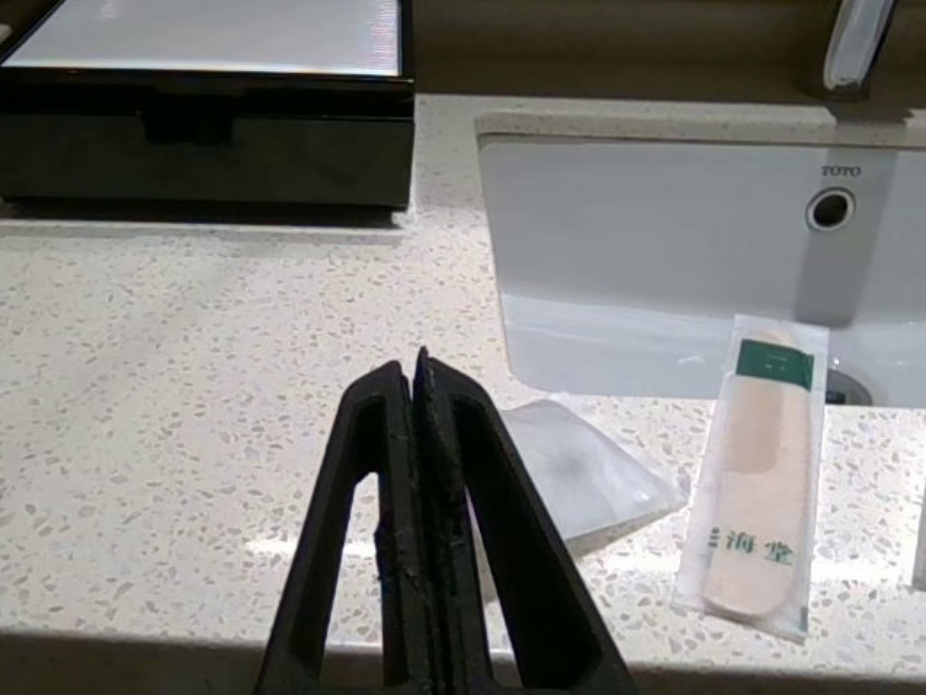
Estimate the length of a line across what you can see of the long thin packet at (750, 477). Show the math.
Real size ≈ 3.9 cm
Edges: (699, 473), (818, 483)
Size in pixels = sqrt((818 - 699)^2 + (483 - 473)^2) = 119 px
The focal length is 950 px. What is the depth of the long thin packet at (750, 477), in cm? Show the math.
Depth = focal length * real size / size in pixels = 950 * 3.9 / 119 = 31.1 cm
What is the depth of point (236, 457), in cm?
33.6
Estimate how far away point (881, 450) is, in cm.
33.8
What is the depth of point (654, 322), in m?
0.65
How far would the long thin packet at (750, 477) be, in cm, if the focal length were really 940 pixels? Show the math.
Depth = focal length * real size / size in pixels = 940 * 3.9 / 119 = 30.8 cm
